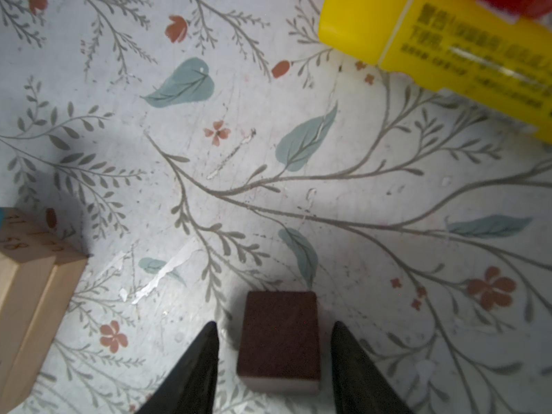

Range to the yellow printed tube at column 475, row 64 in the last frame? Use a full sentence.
From the lens, the yellow printed tube at column 475, row 64 in the last frame is about 7.0 centimetres away.
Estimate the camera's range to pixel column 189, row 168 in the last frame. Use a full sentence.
From the look of it, pixel column 189, row 168 in the last frame is 10.5 centimetres from the camera.
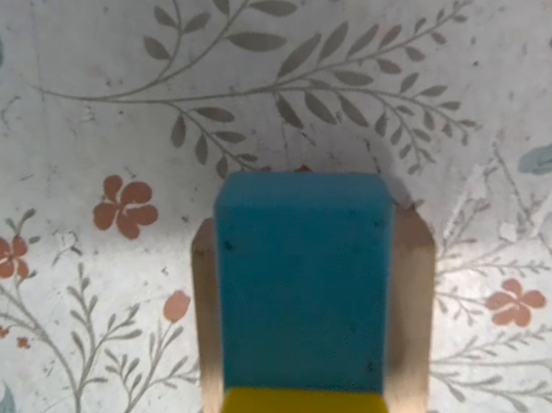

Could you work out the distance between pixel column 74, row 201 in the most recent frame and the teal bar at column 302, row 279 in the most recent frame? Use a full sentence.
Measured point to point, pixel column 74, row 201 in the most recent frame and the teal bar at column 302, row 279 in the most recent frame are 7.5 centimetres apart.
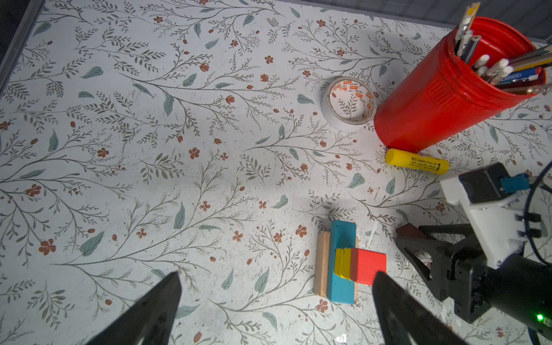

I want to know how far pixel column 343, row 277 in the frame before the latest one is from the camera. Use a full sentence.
Pixel column 343, row 277 in the frame before the latest one lies at roughly 8.4 centimetres from the camera.
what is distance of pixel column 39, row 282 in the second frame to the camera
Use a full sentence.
Relative to the camera, pixel column 39, row 282 in the second frame sits at a depth of 14.2 centimetres.
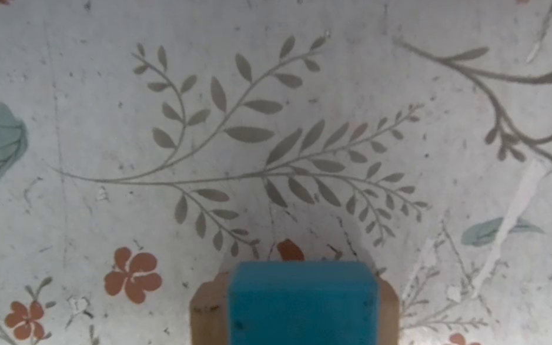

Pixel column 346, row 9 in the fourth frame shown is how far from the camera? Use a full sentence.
In camera coordinates, pixel column 346, row 9 in the fourth frame shown has a depth of 11.1 centimetres.
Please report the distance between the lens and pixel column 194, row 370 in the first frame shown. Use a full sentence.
The distance from the camera to pixel column 194, row 370 in the first frame shown is 7.0 centimetres.
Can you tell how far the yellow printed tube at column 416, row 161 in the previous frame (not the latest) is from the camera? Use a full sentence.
From the lens, the yellow printed tube at column 416, row 161 in the previous frame (not the latest) is about 31.7 centimetres away.
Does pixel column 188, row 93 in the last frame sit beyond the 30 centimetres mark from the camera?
Nope
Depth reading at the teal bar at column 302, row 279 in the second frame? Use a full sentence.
The teal bar at column 302, row 279 in the second frame lies at roughly 8.5 centimetres from the camera.
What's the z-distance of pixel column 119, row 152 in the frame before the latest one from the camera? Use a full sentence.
Pixel column 119, row 152 in the frame before the latest one lies at roughly 28.8 centimetres from the camera.
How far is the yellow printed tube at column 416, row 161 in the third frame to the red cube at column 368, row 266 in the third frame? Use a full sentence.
From the yellow printed tube at column 416, row 161 in the third frame to the red cube at column 368, row 266 in the third frame it is 21.3 centimetres.
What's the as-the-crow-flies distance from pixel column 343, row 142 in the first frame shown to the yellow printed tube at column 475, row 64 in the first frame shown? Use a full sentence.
A straight line from pixel column 343, row 142 in the first frame shown to the yellow printed tube at column 475, row 64 in the first frame shown would be 4.5 centimetres long.
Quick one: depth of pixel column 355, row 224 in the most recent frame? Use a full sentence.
The depth of pixel column 355, row 224 in the most recent frame is 11.5 centimetres.
